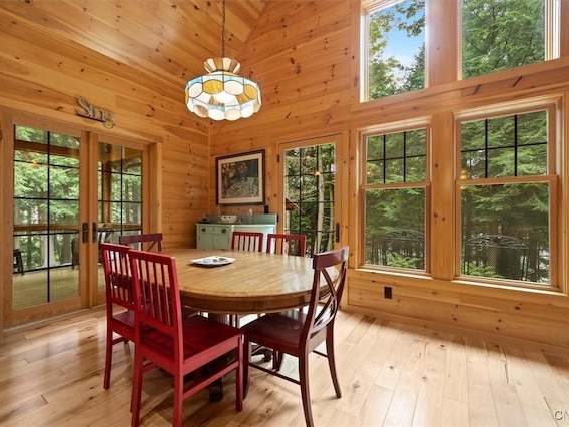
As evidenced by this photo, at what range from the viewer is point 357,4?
323 cm

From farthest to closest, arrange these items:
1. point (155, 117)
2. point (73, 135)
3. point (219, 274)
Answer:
point (155, 117) > point (73, 135) > point (219, 274)

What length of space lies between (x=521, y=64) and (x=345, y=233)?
2260mm

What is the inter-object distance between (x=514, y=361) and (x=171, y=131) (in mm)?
4476

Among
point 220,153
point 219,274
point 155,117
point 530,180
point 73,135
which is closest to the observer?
point 219,274

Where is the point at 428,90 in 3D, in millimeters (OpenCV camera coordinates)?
(1463, -1256, 2853)

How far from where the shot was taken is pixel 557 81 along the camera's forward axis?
7.80ft

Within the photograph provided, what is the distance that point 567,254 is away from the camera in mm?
2348

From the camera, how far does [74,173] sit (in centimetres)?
299

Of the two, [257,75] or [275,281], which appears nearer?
[275,281]

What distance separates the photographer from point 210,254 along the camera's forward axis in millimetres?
2425

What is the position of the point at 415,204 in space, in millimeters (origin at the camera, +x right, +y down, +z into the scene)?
(1413, -92, 3025)

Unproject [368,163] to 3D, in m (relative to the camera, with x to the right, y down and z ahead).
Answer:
(0.98, -0.59, 3.28)

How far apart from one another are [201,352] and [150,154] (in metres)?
3.16

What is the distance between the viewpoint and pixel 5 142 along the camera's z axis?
8.00 feet

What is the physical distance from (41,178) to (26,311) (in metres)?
1.34

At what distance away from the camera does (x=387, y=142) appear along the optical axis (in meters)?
3.17

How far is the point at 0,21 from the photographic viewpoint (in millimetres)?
2317

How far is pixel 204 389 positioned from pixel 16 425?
0.99 m

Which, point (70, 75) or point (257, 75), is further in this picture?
point (257, 75)

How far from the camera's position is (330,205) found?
11.4ft

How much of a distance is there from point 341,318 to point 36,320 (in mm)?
3169

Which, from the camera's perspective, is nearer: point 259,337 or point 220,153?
point 259,337
